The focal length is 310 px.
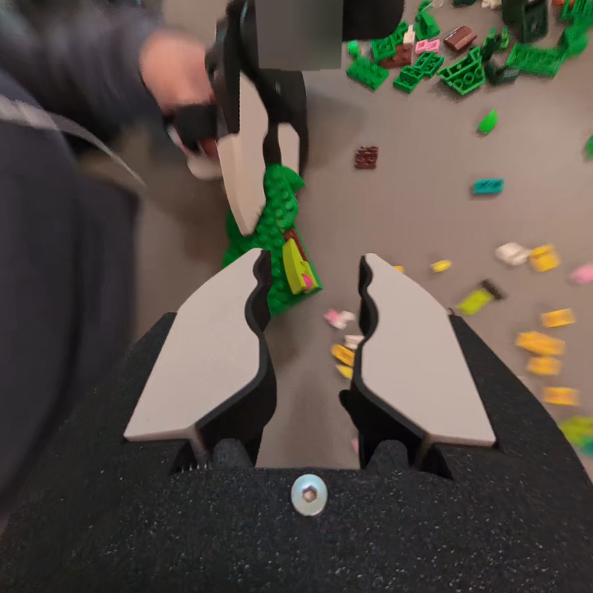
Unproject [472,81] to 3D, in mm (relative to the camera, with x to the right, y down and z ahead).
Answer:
(125, -152, 205)

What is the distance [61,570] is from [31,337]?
20.2cm

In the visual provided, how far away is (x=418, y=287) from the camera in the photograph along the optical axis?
0.101 metres

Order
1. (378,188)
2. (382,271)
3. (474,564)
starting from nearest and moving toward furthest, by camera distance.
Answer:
(474,564) → (382,271) → (378,188)

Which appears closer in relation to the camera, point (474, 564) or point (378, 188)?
point (474, 564)

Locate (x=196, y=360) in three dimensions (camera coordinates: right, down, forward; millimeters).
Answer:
(-24, 15, 79)

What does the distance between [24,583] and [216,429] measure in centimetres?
3.1

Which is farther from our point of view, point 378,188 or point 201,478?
point 378,188

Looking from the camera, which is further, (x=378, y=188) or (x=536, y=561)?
(x=378, y=188)

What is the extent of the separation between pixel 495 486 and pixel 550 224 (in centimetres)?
18.7

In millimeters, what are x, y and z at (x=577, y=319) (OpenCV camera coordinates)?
(157, 12, 166)

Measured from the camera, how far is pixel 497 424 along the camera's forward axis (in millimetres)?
63

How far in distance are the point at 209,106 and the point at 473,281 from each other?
19.4cm

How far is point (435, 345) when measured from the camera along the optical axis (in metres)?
0.081

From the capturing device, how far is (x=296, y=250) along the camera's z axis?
6.84 inches

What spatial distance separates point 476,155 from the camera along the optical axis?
199mm

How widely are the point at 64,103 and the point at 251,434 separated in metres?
0.343

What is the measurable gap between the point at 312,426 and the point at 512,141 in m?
0.229

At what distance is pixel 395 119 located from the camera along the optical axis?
224 mm

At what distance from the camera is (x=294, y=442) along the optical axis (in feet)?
0.697

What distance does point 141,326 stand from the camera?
0.277 metres

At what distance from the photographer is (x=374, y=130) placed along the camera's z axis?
0.228 metres

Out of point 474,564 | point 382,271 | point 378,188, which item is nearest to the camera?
point 474,564
